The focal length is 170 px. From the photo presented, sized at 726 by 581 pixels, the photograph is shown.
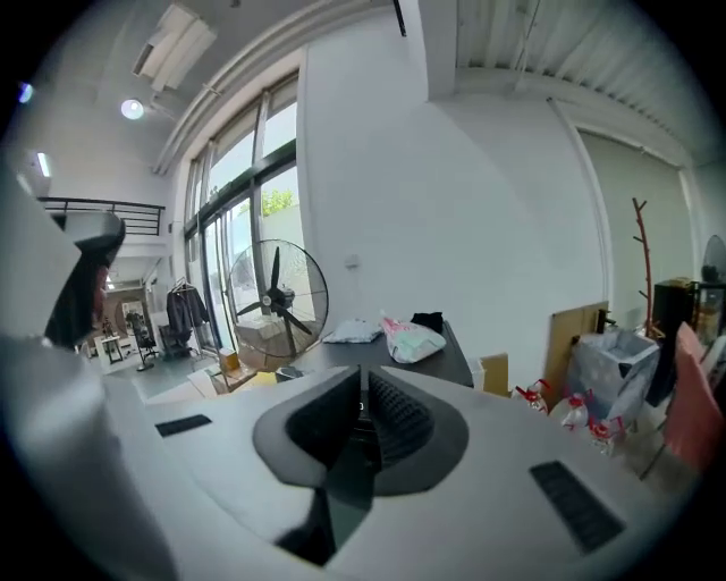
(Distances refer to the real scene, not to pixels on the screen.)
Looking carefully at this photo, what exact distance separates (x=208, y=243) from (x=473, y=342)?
169.23 inches

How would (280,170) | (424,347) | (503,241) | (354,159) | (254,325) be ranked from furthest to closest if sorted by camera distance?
(280,170), (254,325), (354,159), (503,241), (424,347)

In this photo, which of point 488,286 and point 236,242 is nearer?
point 488,286

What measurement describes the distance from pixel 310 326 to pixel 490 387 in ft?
4.37

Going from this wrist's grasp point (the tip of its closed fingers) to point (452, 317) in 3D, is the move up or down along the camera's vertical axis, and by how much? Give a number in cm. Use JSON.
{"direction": "down", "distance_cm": 16.8}

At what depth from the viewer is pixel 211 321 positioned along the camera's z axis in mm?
2677

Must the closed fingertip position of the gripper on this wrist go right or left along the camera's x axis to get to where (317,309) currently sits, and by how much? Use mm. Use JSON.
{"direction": "left", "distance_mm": 356}

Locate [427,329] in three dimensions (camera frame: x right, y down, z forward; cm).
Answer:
(23.1, 16.0, 60.0)

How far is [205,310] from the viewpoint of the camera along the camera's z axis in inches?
105.47

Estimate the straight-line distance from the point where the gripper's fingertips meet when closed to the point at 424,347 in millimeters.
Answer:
456

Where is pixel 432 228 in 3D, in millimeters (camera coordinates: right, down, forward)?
(472, -399, 1103)

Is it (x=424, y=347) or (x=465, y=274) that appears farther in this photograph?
(x=465, y=274)

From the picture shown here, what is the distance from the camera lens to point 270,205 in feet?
6.47

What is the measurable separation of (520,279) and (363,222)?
1.21 metres

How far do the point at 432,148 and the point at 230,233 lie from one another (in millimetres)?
2957

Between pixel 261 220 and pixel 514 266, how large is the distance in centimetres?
276.9

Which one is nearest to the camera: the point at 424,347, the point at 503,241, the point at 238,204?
the point at 424,347

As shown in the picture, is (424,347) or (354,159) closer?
(424,347)

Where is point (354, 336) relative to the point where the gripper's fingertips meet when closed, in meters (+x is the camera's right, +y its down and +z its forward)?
(-0.040, 0.184, 0.680)

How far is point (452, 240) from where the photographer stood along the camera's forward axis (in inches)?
42.28

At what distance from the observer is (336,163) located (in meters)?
1.24

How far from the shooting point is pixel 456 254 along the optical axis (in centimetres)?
107.7

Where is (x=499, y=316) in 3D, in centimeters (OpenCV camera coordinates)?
(96.5, 21.2, 102.7)

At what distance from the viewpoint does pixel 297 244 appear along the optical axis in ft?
6.12

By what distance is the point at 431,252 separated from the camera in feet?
3.70

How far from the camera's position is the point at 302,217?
1.40 m

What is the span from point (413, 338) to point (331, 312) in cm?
99.6
